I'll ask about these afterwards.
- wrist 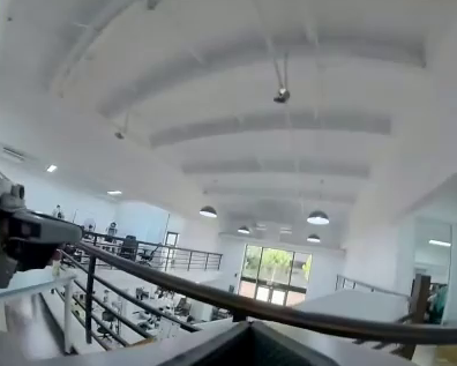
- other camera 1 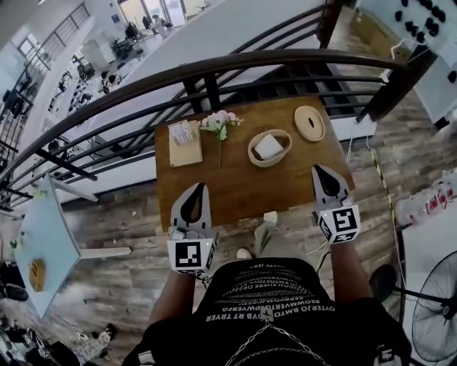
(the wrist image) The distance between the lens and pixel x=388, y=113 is 2.12m.
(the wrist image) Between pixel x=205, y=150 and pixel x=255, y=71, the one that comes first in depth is pixel x=255, y=71.
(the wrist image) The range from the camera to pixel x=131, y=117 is 3.73m.
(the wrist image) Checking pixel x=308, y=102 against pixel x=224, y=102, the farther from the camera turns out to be pixel x=224, y=102.
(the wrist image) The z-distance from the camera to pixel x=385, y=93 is 1.86m.
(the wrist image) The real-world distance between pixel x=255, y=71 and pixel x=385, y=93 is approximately 1.84m.
